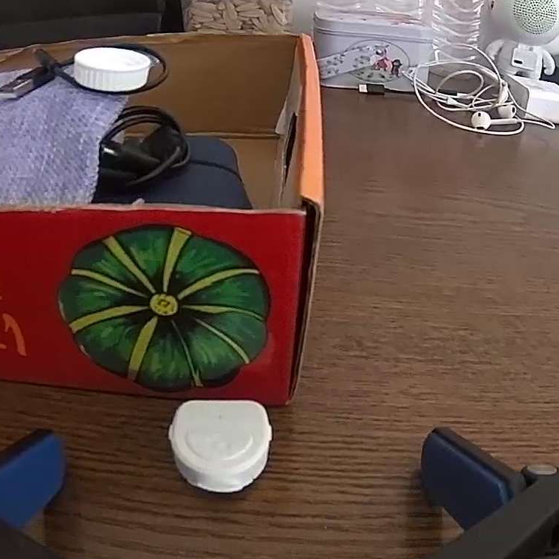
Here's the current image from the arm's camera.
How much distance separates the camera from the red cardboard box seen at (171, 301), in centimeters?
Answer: Estimated at 14.4 cm.
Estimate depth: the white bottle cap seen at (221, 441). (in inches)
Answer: It's roughly 5.7 in from the lens.
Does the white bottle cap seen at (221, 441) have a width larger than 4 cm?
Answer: No
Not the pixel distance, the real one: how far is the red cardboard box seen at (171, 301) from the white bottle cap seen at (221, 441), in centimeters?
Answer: ~4.0 cm
